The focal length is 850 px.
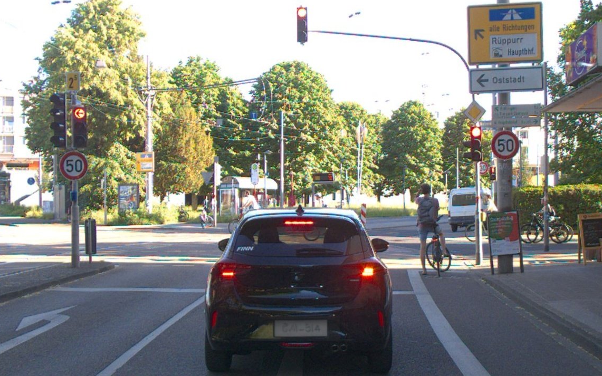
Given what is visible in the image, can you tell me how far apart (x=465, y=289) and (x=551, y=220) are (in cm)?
1722

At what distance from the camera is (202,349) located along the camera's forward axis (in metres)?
8.90

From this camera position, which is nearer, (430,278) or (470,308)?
(470,308)

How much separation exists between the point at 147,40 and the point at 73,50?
6391 millimetres

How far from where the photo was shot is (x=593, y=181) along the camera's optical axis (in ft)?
139

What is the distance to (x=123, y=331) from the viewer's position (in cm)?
1001

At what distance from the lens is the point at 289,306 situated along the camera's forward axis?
7.21 metres

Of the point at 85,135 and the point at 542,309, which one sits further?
the point at 85,135

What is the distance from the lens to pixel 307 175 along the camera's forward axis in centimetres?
7659

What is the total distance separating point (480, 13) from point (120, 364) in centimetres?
1240

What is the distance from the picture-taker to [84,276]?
1679cm

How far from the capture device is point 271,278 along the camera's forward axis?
292 inches

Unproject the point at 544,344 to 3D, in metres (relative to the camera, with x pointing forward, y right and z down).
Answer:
(9.09, 2.63, 1.61)

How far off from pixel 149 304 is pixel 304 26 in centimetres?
1017

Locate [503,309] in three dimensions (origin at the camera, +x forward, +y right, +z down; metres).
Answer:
(12.06, 2.90, 1.65)

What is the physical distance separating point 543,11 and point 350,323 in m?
12.2

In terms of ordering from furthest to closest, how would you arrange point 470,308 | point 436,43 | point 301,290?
point 436,43 > point 470,308 > point 301,290

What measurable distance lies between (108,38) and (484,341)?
5326 cm

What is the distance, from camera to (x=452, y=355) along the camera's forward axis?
27.7 feet

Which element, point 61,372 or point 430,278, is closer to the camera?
point 61,372

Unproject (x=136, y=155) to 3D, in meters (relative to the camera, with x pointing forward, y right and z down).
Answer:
(56.33, -10.77, -2.00)

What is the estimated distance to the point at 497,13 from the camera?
1777 cm

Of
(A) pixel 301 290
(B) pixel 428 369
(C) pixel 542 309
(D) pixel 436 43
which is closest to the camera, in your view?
(A) pixel 301 290
